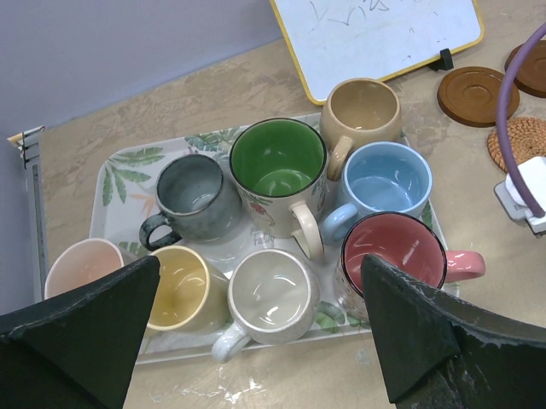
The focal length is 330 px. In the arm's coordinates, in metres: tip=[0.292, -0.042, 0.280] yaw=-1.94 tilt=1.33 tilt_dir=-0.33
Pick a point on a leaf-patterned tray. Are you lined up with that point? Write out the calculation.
Leaf-patterned tray: at (124, 195)
Where the gripper would land, going straight down: (292, 326)
Offset right in the picture ~ -0.250 m
Offset up in the picture ~ 0.199 m
Picture right, in the arm's axes = (cos(yaw), sin(yaw)) = (cos(-1.94), sin(-1.94)) = (-0.361, -0.933)
Picture up, in the arm's axes = (-sin(yaw), cos(yaw)) = (0.933, -0.361)
Move = offset right * picture right + offset up * picture up = -0.250 * (-0.361, -0.933) + 0.199 * (0.933, -0.361) = (0.276, 0.161) m
New position = tip + move = (0.292, -0.042) + (0.276, 0.161) = (0.568, 0.119) m
Distance to move = sqrt(0.276**2 + 0.161**2) = 0.320 m
Lined up (within 0.02 m)? 0.320 >= 0.02, so no
